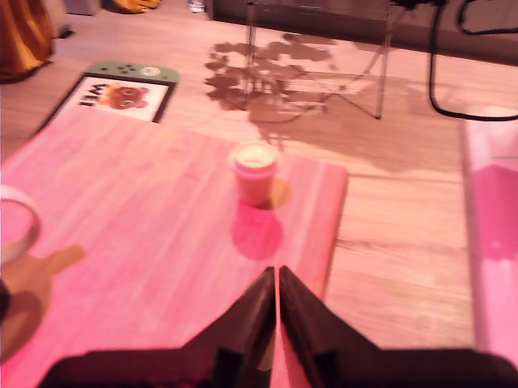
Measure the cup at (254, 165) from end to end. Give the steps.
Actual size ≈ 4.8 cm
Edges: (254, 141), (254, 205)
Size in pixels = 205 - 141 = 64 px
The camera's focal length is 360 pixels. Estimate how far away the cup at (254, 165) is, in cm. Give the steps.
Distance = focal length · actual size / size in pixels = 360 · 4.8 / 64 = 27.0 cm
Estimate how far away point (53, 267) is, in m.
0.234
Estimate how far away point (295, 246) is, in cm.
25.3
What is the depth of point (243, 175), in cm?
24.7
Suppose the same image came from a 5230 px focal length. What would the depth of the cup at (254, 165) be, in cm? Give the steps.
Distance = focal length · actual size / size in pixels = 5230 · 4.8 / 64 = 392.2 cm
